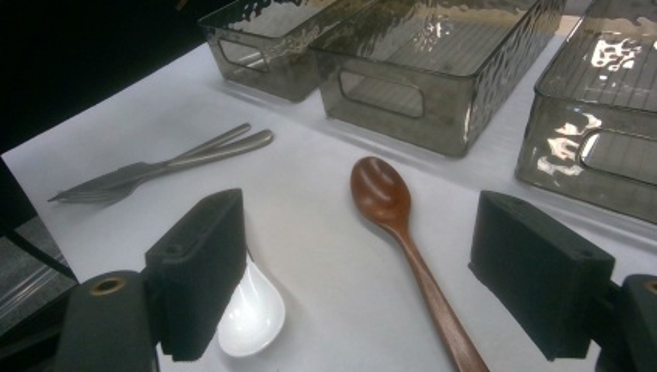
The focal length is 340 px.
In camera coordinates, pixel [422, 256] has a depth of 0.227 m.
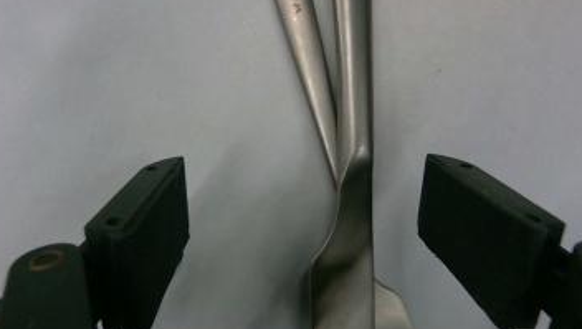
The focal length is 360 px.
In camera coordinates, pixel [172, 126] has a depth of 0.121 m.
